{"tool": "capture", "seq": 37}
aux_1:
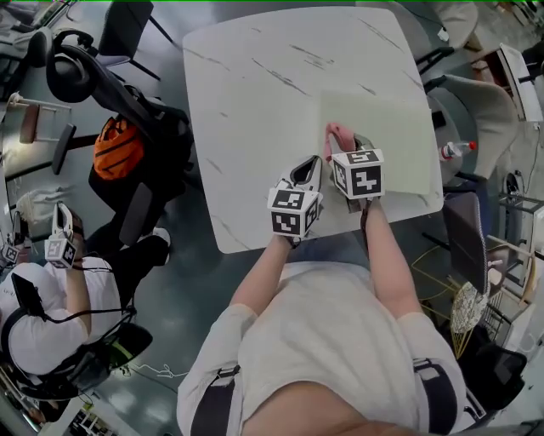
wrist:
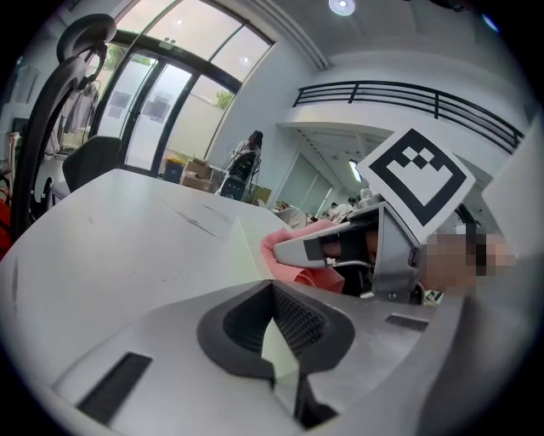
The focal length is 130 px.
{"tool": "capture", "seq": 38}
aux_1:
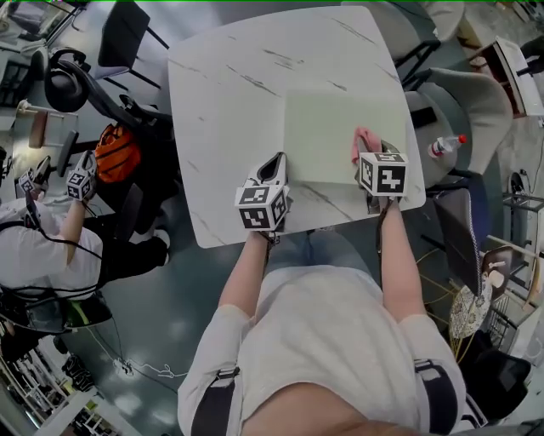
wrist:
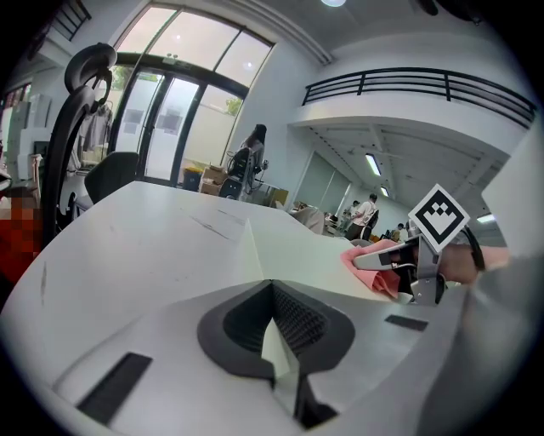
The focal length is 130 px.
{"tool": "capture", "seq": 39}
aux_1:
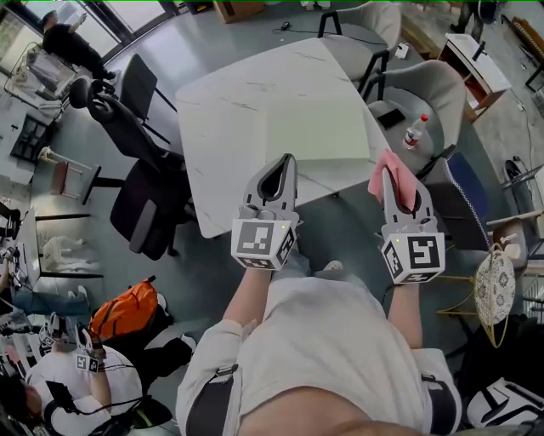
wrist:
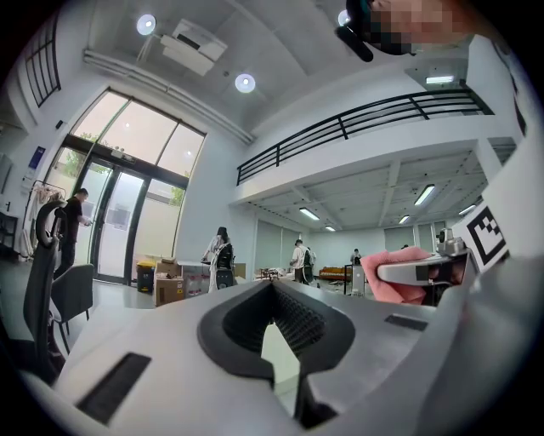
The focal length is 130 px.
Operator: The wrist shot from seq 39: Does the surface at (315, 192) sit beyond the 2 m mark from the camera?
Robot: yes
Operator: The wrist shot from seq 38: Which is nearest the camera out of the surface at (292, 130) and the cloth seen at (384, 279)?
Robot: the cloth seen at (384, 279)
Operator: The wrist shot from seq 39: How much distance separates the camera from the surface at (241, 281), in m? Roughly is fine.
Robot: 3.2 m
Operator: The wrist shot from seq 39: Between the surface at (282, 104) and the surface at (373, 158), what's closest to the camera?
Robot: the surface at (373, 158)
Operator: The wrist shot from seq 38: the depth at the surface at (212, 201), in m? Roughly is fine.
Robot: 0.4 m
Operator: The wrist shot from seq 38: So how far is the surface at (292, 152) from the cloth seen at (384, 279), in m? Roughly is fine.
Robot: 3.8 m
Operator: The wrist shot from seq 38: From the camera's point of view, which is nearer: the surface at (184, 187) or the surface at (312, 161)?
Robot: the surface at (184, 187)
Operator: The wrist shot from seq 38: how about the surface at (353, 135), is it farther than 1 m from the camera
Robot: yes
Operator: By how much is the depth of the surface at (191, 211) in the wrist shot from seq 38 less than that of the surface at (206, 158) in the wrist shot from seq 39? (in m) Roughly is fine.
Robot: 2.9 m
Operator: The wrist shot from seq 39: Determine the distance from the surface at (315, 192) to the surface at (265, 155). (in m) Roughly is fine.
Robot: 1.7 m
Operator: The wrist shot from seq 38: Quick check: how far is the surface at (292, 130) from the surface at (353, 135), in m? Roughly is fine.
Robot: 1.5 m
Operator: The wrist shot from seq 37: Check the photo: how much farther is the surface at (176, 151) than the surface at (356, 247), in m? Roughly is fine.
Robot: 2.1 m
